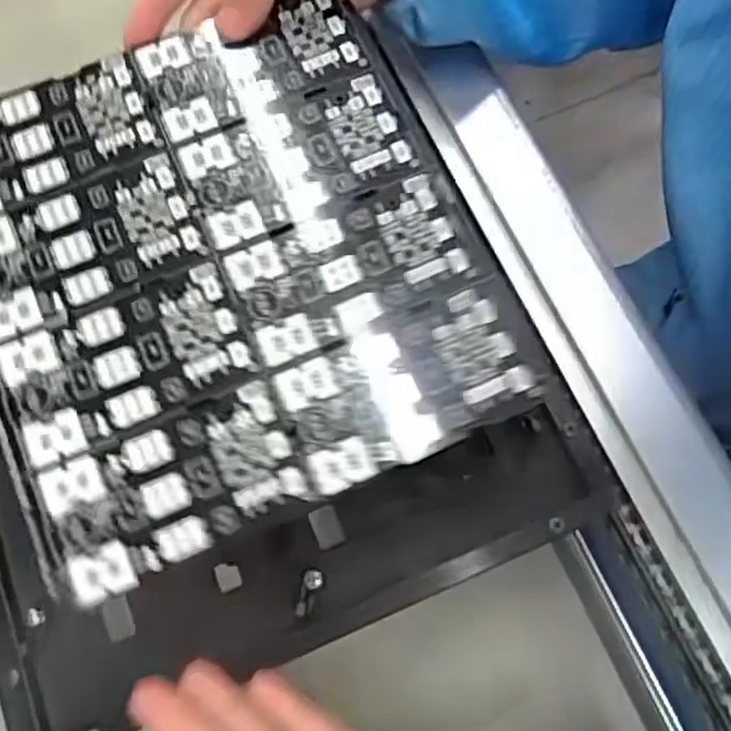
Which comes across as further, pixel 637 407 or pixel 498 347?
pixel 637 407

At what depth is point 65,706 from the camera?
0.990ft

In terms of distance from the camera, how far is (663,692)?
1.136 ft

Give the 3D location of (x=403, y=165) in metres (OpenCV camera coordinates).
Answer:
(0.017, -0.088, 0.316)

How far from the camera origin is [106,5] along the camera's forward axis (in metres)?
0.55

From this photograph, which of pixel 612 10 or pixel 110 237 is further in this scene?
pixel 612 10

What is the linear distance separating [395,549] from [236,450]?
8.7 centimetres

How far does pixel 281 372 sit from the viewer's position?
0.29m

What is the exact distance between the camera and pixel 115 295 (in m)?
0.30

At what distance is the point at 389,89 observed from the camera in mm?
328

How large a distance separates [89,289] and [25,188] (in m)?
0.06

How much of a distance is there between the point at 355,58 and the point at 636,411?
0.32 meters

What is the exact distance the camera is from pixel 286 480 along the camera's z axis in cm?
28.1

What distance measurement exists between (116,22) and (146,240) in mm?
337

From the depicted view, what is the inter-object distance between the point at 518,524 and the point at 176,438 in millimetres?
150

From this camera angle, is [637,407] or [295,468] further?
[637,407]

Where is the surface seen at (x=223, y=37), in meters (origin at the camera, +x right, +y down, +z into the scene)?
(-0.066, -0.152, 0.335)

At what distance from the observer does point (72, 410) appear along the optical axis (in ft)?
0.95

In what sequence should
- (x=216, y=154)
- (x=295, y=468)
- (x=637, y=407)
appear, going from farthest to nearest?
(x=637, y=407)
(x=216, y=154)
(x=295, y=468)

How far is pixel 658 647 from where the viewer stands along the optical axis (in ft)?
1.12

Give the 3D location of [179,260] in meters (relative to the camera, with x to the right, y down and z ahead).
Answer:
(-0.079, -0.044, 0.305)

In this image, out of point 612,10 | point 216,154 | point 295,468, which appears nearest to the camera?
point 295,468

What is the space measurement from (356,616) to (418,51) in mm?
273
